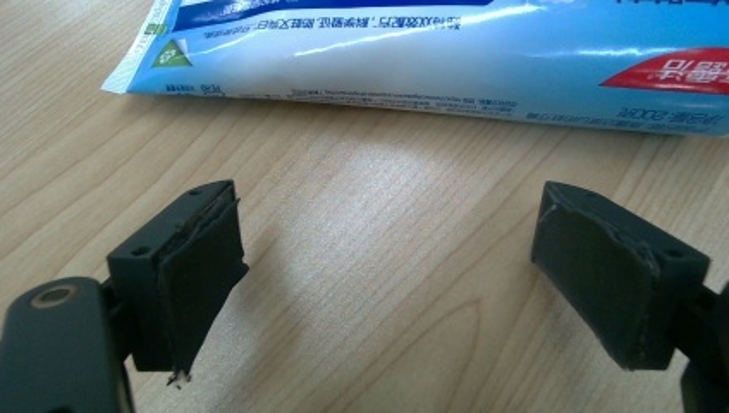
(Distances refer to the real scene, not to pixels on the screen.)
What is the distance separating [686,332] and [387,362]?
0.212 feet

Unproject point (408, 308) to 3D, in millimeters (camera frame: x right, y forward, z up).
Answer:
(12, 105, -29)

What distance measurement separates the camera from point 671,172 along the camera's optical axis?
11.5 cm

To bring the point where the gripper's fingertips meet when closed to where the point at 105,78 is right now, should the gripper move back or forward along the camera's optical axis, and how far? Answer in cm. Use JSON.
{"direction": "forward", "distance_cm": 2.5}

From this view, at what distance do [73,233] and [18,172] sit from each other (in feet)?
0.108

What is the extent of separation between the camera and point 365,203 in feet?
0.379

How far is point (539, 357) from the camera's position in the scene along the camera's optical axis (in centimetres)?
9.9

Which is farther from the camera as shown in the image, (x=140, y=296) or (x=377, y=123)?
(x=377, y=123)

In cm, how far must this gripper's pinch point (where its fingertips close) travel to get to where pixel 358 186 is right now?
1.6

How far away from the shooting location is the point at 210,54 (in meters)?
0.115

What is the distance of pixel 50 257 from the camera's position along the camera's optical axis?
0.114 m

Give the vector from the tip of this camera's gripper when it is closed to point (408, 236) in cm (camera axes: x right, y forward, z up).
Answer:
(0.3, 0.0, -0.7)

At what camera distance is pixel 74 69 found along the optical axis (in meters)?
0.139

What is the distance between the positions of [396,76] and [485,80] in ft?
0.080

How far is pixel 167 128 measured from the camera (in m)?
0.128

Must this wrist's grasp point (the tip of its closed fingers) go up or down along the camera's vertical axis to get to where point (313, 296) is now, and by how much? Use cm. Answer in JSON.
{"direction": "down", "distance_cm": 2.4}

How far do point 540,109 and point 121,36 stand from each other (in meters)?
0.154

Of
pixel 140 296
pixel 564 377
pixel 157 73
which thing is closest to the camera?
pixel 140 296

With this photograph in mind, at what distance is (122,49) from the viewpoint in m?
0.141

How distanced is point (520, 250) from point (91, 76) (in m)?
0.161

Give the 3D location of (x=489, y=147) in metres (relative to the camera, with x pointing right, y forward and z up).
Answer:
(0.040, 0.120, 0.019)

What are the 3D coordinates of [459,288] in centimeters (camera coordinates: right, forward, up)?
(2.7, 10.6, -2.3)

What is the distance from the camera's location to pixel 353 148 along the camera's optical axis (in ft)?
0.401

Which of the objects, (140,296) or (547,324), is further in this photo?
(547,324)

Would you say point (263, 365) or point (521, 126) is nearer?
point (263, 365)

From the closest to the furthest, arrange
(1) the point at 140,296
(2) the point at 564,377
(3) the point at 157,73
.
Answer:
1. (1) the point at 140,296
2. (2) the point at 564,377
3. (3) the point at 157,73

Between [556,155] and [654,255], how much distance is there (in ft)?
0.205
